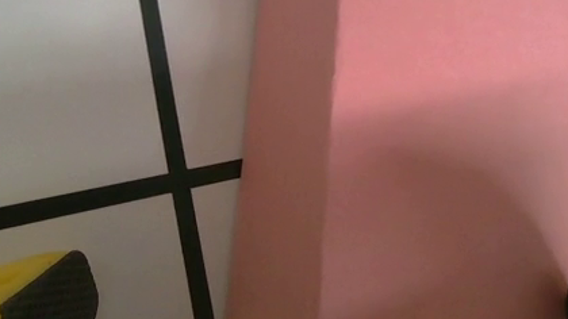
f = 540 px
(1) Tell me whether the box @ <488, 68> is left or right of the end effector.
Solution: Right.
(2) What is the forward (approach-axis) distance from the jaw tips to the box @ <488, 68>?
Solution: Around 2.6 centimeters.
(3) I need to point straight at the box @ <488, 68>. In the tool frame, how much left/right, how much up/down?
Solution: Right: 3.1 centimeters, then up: 2.9 centimeters.
